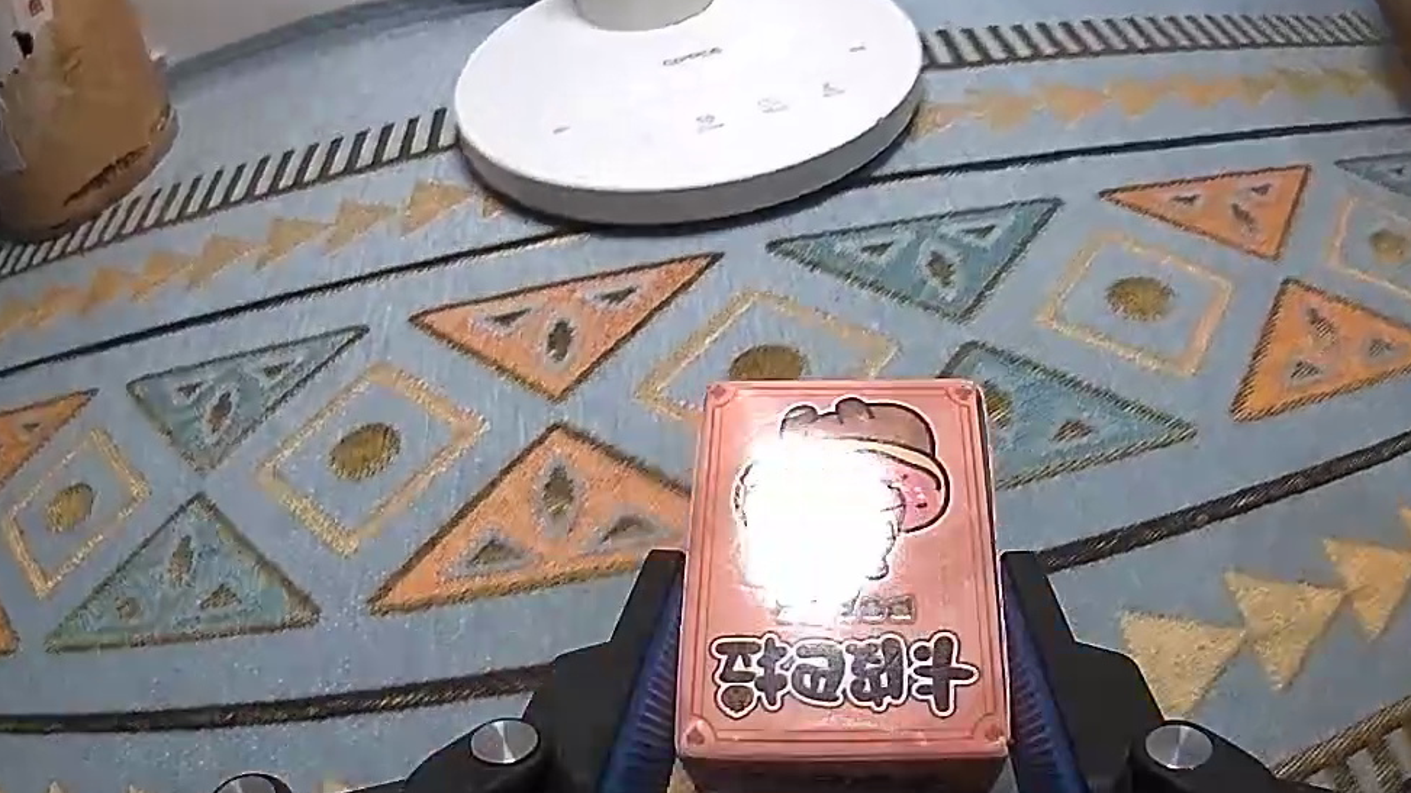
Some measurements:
For the orange packet versus the lamp in the camera frame, the vertical direction is down.
the orange packet is the destination; in depth from the camera, the lamp goes closer
